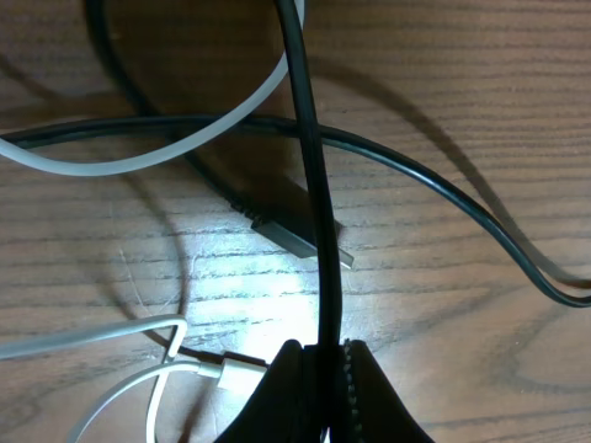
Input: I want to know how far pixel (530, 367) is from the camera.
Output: 18 centimeters.
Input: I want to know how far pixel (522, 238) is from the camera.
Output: 15 centimeters.
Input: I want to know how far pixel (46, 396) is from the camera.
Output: 14 centimeters.
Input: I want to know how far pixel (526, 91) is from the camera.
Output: 13 centimeters.
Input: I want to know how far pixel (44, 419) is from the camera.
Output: 15 centimeters.
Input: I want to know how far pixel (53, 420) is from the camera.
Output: 15 centimeters.
